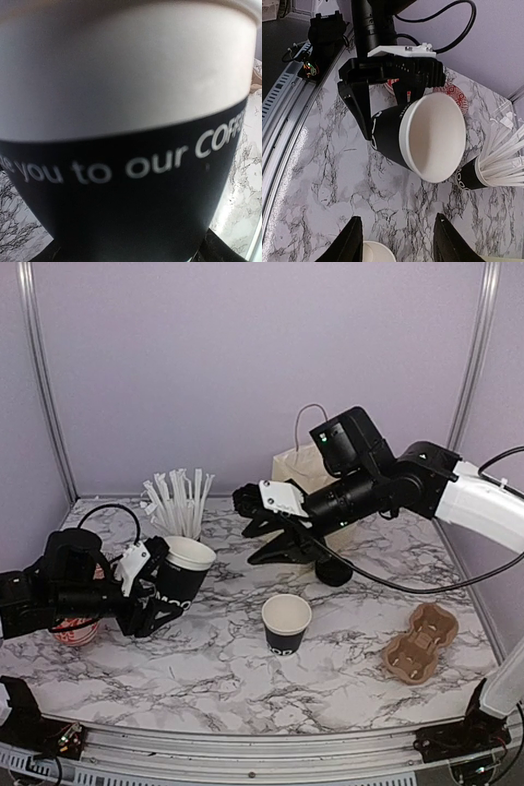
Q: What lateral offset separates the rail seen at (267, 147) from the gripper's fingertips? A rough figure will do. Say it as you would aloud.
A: left twenty-eight centimetres
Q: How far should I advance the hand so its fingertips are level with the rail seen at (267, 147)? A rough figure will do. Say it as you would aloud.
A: twenty-three centimetres
